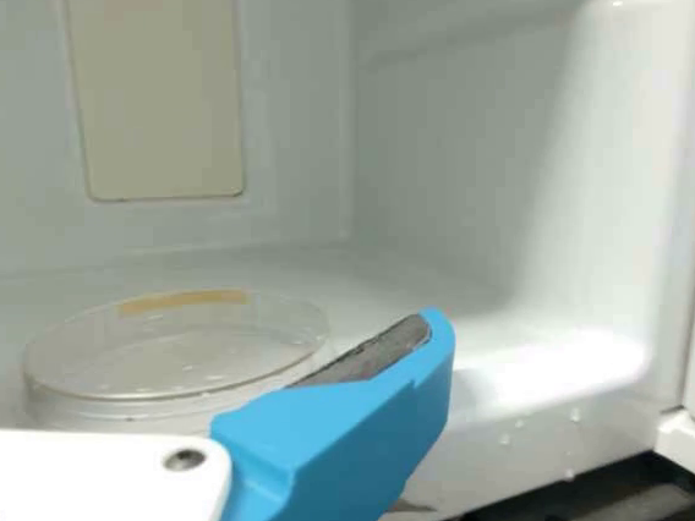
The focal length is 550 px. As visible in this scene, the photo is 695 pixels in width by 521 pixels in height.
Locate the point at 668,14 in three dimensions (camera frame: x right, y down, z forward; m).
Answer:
(0.101, -0.077, 0.172)

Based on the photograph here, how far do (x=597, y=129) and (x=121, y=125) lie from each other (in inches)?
10.75

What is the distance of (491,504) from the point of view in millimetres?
191

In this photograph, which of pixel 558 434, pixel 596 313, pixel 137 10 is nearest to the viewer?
pixel 558 434

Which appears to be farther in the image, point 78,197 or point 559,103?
point 78,197

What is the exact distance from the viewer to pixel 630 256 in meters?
0.20

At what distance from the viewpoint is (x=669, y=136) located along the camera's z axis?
176 mm

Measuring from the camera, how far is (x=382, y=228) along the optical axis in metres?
0.38

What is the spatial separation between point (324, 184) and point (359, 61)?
0.09 metres

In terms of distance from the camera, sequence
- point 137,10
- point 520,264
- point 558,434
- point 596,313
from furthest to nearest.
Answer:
point 137,10 → point 520,264 → point 596,313 → point 558,434

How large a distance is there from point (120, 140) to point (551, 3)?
0.26 m

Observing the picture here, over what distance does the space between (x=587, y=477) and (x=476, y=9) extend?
0.21 m

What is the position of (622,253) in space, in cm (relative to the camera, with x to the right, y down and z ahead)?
(10.0, -0.2, 19.9)

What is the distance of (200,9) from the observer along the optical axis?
1.100 ft

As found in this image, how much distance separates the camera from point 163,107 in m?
0.35

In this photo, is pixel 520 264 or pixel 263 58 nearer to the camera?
pixel 520 264

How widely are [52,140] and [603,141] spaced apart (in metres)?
0.30

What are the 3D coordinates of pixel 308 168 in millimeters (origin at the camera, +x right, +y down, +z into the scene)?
(-27, -65, 386)

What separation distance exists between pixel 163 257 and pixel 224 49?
13.8 centimetres

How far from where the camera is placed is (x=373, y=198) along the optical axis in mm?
385

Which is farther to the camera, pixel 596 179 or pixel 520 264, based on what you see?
pixel 520 264

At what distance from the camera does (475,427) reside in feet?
0.55

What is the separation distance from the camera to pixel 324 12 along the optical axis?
0.36m
